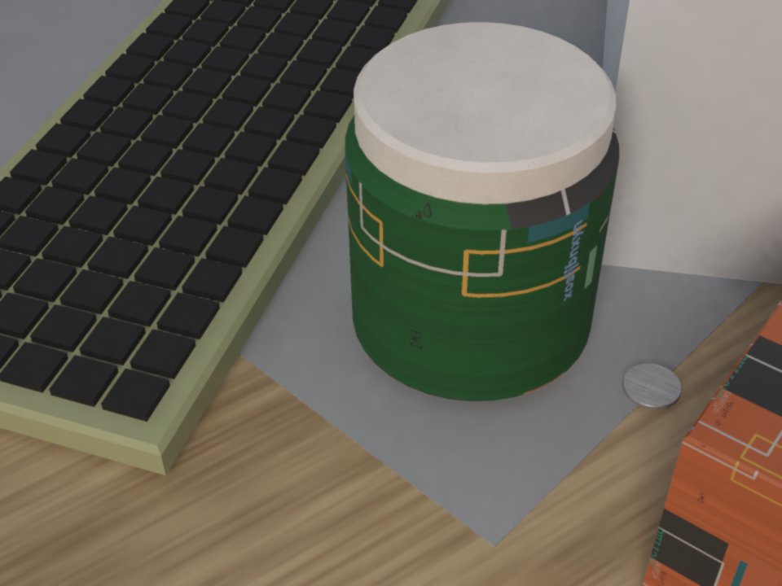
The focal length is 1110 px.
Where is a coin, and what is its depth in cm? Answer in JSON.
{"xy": [652, 387], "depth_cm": 37.8}
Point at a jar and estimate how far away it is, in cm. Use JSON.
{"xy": [478, 207], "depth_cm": 31.7}
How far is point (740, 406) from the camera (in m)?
0.280
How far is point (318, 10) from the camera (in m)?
0.530
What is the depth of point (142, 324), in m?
0.384
